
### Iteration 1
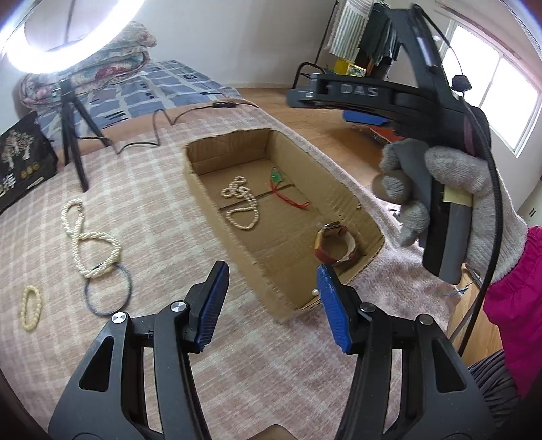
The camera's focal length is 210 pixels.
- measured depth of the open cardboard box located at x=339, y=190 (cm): 29
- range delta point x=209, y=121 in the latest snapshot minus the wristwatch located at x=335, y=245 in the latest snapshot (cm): 17

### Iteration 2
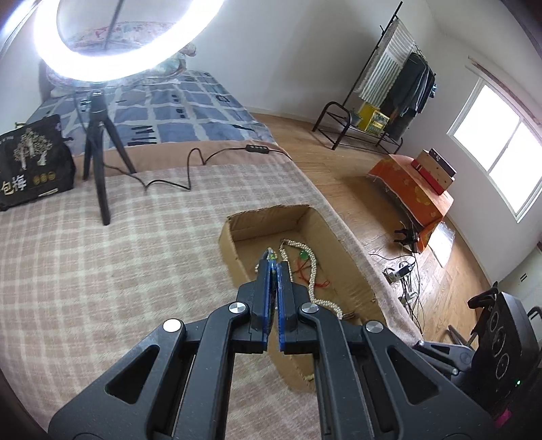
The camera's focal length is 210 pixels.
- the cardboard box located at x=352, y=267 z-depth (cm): 31
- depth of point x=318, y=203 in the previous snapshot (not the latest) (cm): 32
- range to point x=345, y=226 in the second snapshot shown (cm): 45
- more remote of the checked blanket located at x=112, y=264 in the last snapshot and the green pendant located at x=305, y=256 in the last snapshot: green pendant
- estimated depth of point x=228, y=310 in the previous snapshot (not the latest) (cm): 20
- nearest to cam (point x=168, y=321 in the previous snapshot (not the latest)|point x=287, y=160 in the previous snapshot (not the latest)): point x=168, y=321 in the previous snapshot (not the latest)
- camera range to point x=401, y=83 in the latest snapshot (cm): 152
